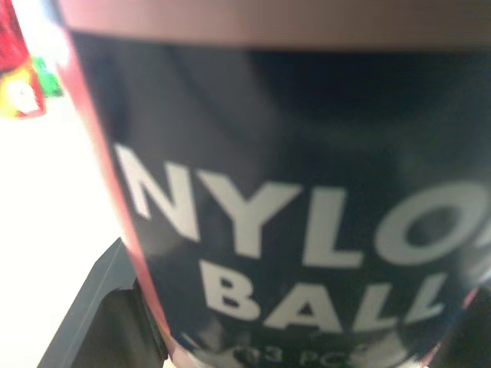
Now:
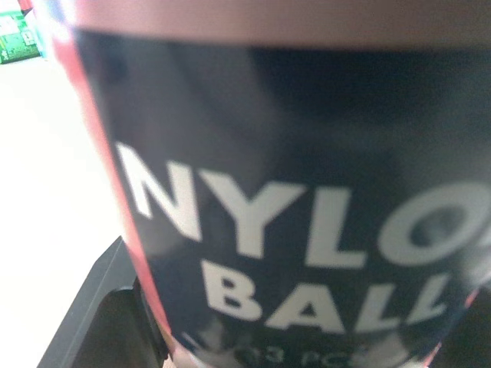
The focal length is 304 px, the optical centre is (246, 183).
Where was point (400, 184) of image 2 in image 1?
moved
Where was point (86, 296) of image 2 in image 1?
on the gripper
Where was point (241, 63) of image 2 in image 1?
moved
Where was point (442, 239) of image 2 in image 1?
moved
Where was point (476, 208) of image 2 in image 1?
moved
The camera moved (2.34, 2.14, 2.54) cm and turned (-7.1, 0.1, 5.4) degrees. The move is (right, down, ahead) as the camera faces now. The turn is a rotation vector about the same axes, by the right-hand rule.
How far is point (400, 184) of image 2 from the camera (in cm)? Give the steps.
In image 1: it moved, so can't triangulate
Depth by eye ~ 4.7 cm
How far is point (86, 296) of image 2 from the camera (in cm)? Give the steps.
In image 1: it moves with the camera, so can't triangulate
Depth by eye ~ 6.0 cm
